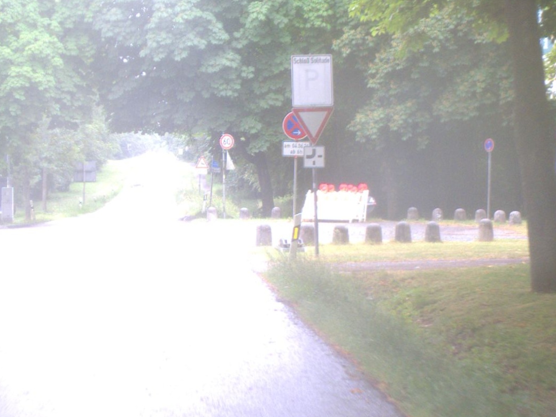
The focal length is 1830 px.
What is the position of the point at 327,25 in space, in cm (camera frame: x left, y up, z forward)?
(-197, 721, 7273)

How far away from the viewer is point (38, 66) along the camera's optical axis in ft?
237

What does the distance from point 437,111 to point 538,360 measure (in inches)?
2019

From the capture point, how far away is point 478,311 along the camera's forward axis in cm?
2591

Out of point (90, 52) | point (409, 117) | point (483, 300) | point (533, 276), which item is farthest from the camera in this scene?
point (90, 52)

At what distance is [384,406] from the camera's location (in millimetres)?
13116

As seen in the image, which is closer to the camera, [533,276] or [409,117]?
[533,276]

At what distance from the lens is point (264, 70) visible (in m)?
72.4

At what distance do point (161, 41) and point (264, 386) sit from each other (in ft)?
216

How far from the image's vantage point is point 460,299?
2779 centimetres

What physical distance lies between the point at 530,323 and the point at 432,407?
9.87m

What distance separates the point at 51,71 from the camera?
237ft

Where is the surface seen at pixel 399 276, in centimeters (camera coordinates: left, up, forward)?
(-211, -117, 3196)

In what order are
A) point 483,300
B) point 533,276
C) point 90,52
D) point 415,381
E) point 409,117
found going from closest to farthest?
point 415,381, point 483,300, point 533,276, point 409,117, point 90,52

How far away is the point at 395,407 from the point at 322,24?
6010 cm

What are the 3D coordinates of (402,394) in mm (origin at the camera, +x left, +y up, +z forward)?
(-970, -1432, 14275)

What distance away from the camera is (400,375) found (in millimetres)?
15082

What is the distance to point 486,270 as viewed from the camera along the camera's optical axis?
32132mm

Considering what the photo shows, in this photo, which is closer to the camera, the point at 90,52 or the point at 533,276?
the point at 533,276

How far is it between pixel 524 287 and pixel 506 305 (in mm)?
1608

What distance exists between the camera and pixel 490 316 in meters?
24.7

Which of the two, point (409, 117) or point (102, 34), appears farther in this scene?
point (102, 34)

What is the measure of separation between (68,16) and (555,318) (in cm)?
5360
